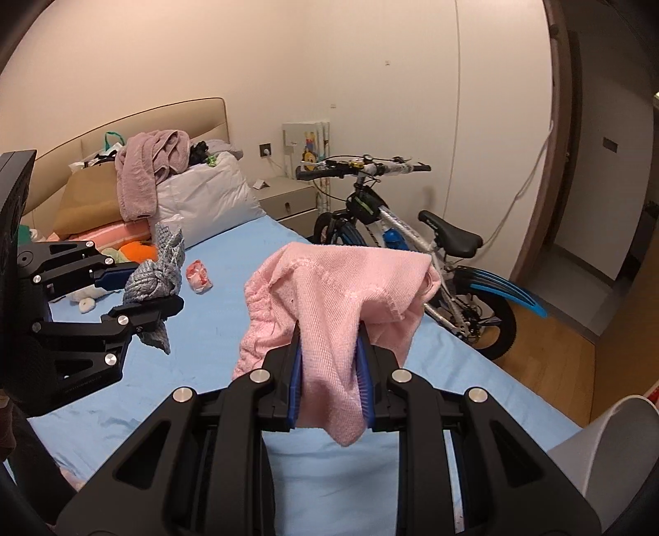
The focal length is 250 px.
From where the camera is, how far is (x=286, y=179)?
170.7cm

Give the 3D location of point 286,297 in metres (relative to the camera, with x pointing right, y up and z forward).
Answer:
(-0.020, -0.015, 0.117)

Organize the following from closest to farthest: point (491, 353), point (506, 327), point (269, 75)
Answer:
point (506, 327), point (491, 353), point (269, 75)

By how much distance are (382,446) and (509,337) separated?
742 millimetres

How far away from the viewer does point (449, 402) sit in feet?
0.22

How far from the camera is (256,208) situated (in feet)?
3.57

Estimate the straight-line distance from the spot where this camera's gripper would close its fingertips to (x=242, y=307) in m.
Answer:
0.56

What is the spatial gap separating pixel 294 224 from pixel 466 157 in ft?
3.53

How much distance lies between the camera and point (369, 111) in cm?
114.7

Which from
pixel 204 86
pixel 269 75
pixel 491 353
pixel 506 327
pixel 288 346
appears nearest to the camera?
pixel 288 346

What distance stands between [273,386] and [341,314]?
42mm

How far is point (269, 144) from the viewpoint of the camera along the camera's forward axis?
5.334ft

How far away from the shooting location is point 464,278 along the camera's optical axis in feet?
2.60

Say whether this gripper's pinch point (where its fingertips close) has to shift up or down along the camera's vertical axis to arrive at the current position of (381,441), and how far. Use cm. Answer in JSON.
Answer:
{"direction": "down", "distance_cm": 26.0}

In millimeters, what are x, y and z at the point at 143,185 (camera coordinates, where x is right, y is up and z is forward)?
(-680, 292, 712)

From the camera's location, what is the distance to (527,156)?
65.9cm

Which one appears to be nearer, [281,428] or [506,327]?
[281,428]

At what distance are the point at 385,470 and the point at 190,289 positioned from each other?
69.7 cm

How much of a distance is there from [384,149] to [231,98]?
1.00 metres

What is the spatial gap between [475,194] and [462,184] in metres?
0.07

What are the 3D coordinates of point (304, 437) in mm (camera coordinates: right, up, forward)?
(-43, -291, 358)

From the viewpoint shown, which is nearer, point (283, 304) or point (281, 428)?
point (281, 428)

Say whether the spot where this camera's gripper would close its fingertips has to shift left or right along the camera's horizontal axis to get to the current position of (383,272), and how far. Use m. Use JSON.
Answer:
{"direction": "right", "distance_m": 0.025}

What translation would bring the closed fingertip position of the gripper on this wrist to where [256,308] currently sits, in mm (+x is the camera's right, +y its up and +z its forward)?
(-40, 14, 2)

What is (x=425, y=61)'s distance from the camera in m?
0.78

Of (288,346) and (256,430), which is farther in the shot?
(288,346)

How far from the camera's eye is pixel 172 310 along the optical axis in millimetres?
148
